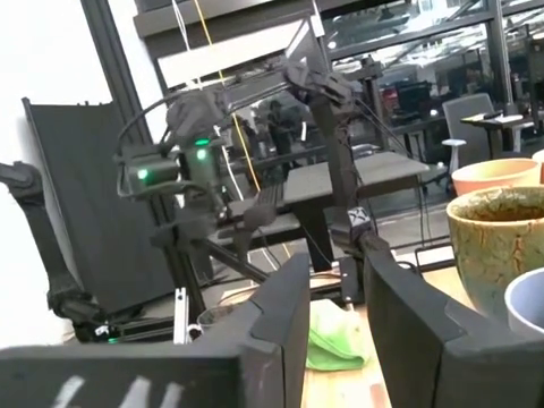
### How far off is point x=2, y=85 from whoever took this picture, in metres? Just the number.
3.04

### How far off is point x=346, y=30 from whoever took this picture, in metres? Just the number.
3.65

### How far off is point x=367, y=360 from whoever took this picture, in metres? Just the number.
0.57

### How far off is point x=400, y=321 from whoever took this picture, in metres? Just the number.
0.07

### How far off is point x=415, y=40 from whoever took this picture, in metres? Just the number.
3.55

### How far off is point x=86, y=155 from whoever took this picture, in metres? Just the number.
3.32

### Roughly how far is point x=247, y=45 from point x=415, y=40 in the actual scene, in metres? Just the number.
1.68

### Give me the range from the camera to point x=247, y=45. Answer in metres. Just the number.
3.65

